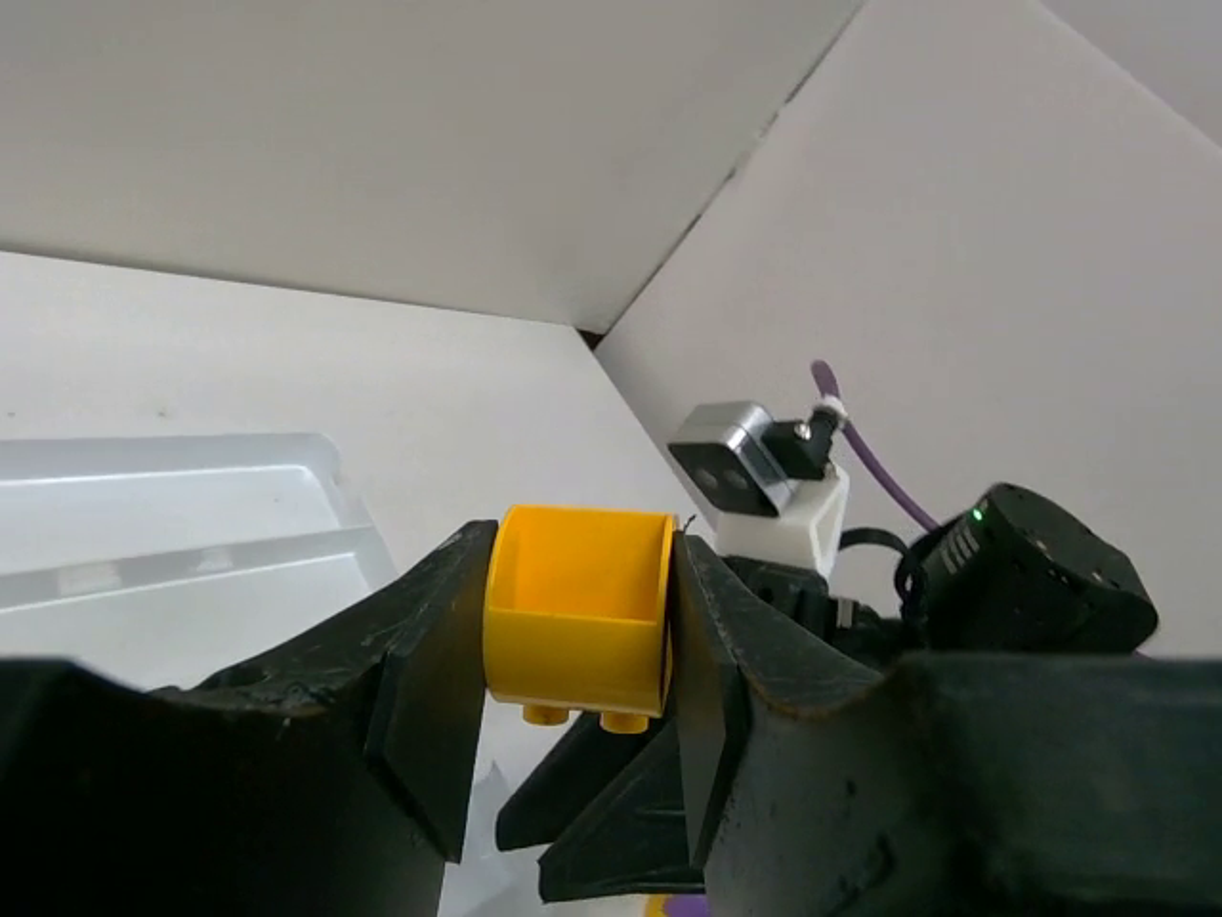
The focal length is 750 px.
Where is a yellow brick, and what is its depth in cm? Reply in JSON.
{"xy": [579, 631], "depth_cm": 12.7}
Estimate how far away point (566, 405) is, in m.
0.823
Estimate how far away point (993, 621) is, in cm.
27.0
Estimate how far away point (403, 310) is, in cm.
75.0
